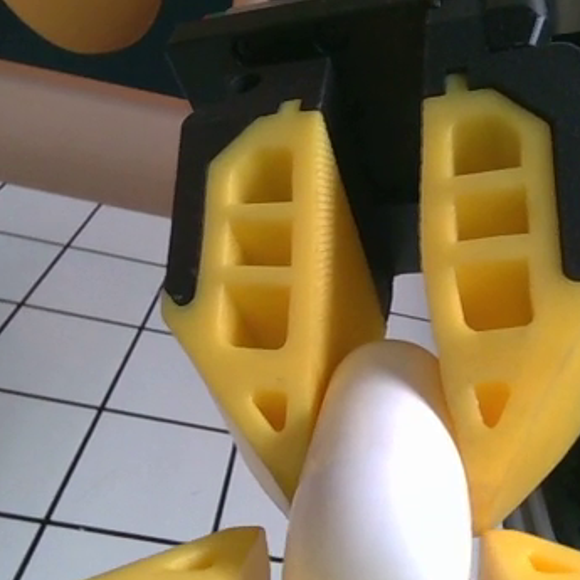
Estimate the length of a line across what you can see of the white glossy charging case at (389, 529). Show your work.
Real size ≈ 2.1 cm
Edge pixels: (288, 529), (469, 529)
Size in the image = 469 - 288 = 181 px
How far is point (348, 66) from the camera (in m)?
0.124
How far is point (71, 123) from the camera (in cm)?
72.1
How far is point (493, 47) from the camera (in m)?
0.108
